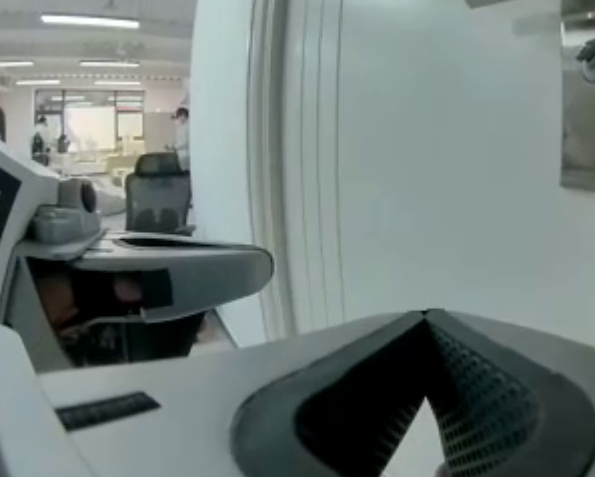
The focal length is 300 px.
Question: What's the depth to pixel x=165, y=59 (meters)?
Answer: 4.12

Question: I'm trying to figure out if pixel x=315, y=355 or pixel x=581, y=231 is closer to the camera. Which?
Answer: pixel x=315, y=355

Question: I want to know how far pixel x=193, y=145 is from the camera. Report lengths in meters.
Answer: 2.00

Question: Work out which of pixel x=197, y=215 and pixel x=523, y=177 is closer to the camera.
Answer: pixel x=523, y=177

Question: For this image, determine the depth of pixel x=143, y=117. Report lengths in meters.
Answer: 4.57

